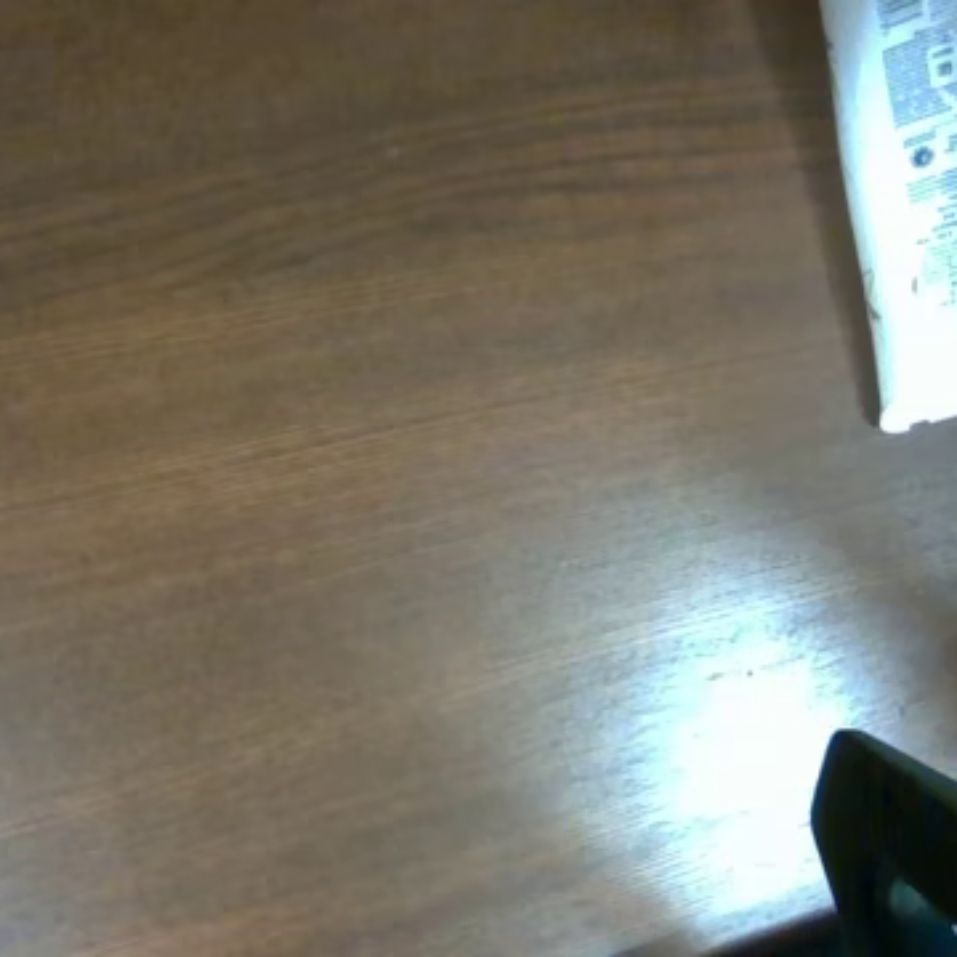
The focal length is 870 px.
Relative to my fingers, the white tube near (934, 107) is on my right.
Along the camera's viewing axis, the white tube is 32 centimetres out.
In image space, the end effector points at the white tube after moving up.
